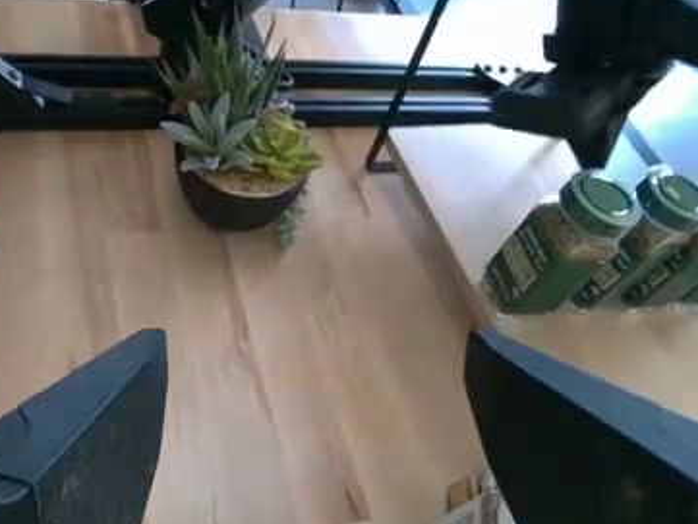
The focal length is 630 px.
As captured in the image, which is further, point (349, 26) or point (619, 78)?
point (349, 26)

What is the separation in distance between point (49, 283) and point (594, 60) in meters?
0.365

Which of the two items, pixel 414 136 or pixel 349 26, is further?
pixel 349 26

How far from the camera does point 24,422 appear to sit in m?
0.066

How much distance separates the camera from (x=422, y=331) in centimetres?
47.9

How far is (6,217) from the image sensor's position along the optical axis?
1.366 ft

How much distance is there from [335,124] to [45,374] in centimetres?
34.7

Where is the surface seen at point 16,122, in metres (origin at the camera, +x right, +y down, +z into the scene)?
(-0.262, -0.110, 0.459)

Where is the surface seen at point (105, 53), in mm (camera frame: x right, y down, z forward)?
(-227, -195, 552)

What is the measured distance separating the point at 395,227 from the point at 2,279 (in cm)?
30.7

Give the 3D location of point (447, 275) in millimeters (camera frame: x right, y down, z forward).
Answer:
(77, 11, 522)

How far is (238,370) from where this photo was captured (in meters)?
0.409

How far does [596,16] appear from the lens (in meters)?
0.364

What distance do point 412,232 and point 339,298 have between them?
4.09 inches

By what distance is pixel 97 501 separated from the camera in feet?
0.231

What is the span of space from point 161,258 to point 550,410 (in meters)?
0.391

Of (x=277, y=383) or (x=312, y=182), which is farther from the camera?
(x=312, y=182)

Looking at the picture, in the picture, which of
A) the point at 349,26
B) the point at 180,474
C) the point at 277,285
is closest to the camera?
the point at 180,474

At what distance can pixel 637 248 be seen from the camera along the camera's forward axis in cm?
42.0

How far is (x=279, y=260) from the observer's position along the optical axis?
1.560 ft

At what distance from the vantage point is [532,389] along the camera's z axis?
0.291ft

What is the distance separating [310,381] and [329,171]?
8.06 inches

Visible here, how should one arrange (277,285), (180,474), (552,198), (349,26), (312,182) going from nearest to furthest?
(180,474) → (552,198) → (277,285) → (312,182) → (349,26)
